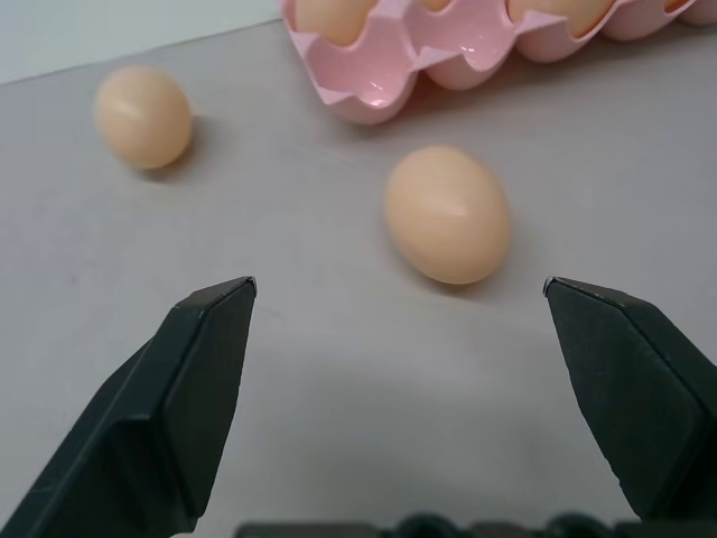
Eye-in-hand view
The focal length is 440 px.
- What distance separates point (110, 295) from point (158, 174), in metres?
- about 0.065 metres
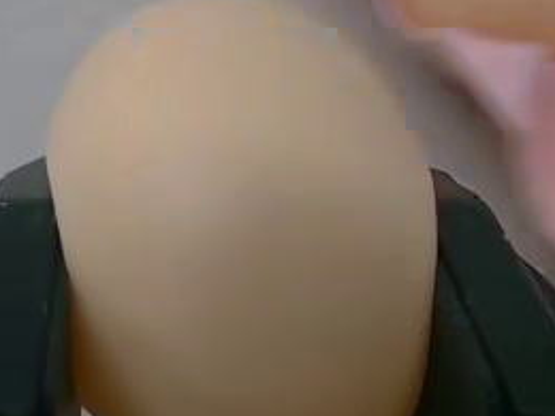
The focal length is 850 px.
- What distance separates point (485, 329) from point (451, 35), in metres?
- about 0.083 metres
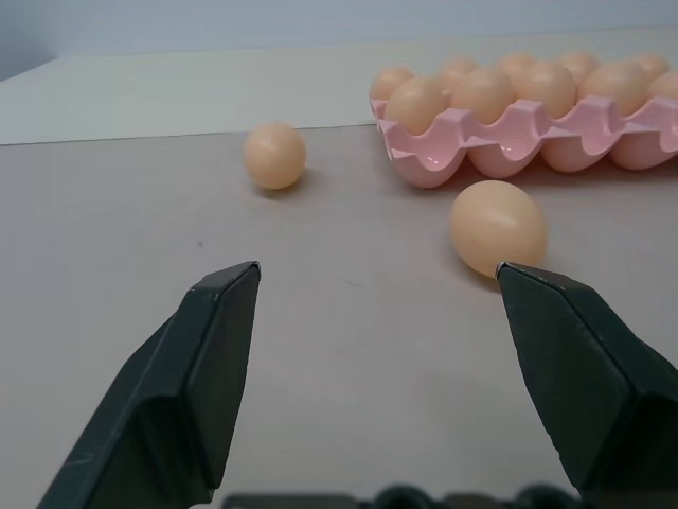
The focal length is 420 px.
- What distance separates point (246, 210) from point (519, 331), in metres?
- about 0.182 metres
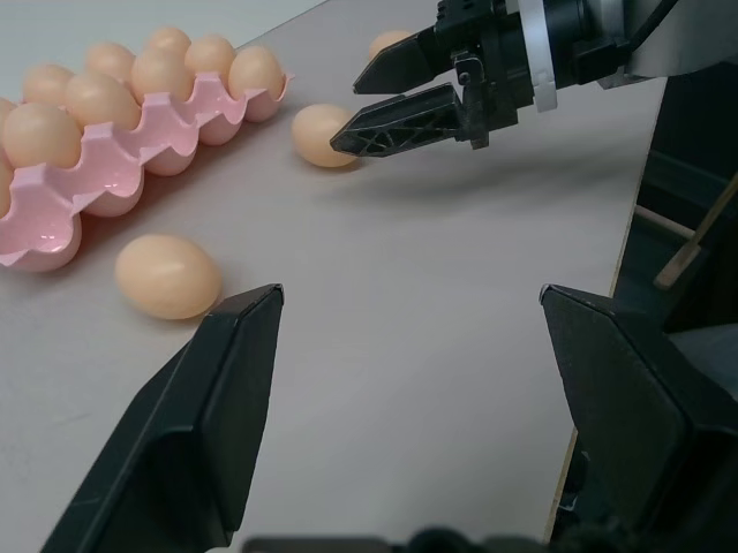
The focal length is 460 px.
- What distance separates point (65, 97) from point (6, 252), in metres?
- about 0.113 metres
